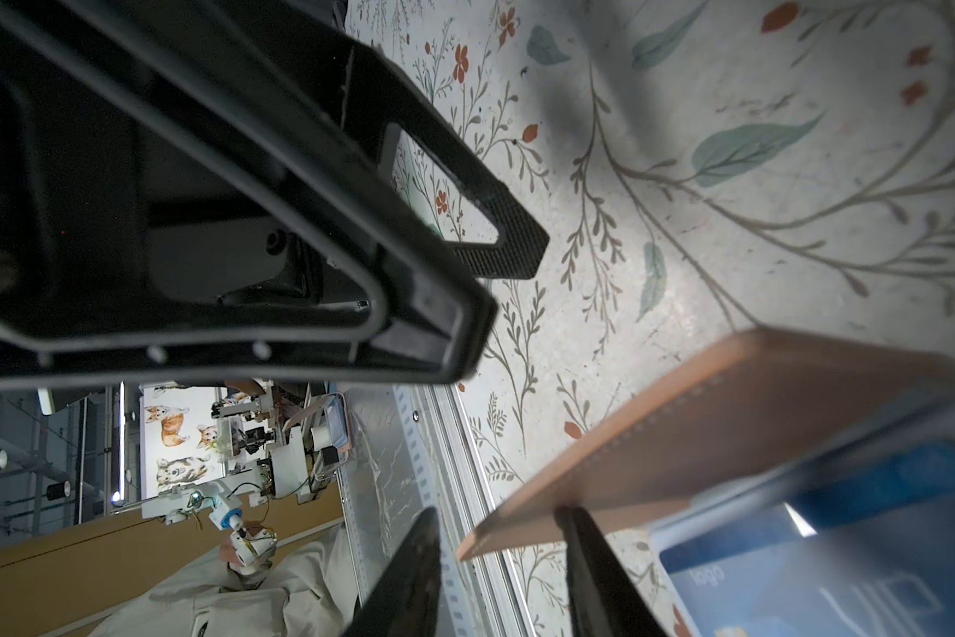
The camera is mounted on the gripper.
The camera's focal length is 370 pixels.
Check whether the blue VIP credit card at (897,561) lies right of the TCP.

Yes.

